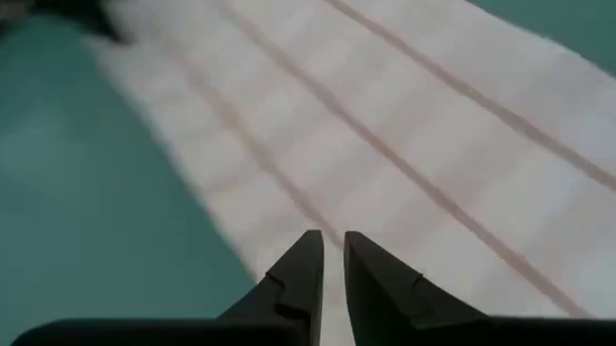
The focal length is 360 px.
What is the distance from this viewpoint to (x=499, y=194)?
0.211 metres

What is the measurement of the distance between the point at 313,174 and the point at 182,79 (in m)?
0.175

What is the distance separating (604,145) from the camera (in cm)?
20.1

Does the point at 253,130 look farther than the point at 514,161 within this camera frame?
Yes

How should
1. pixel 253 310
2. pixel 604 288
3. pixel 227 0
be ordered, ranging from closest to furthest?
pixel 253 310, pixel 604 288, pixel 227 0

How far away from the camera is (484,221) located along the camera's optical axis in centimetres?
20.8

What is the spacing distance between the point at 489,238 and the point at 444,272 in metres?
0.031

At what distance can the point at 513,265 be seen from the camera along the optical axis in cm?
19.5

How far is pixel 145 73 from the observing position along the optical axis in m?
0.368

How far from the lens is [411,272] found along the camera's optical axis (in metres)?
0.076

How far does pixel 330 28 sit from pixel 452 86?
0.114 m

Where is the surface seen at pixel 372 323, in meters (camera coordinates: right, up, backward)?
(0.014, -0.032, -0.077)

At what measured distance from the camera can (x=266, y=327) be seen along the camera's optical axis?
34 mm

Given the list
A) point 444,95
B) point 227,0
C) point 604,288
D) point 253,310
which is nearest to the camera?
point 253,310

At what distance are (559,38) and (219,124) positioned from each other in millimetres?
248

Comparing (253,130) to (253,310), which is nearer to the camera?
(253,310)

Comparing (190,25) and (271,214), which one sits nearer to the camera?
(271,214)

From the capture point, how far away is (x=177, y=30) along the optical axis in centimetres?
37.5

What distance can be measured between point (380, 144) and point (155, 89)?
0.766 feet

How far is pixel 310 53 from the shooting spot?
11.81 inches

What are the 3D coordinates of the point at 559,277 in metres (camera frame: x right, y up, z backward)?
(0.129, -0.054, -0.186)

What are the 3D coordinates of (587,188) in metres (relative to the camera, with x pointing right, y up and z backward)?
(0.150, -0.008, -0.196)

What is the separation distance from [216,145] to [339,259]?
5.66 inches
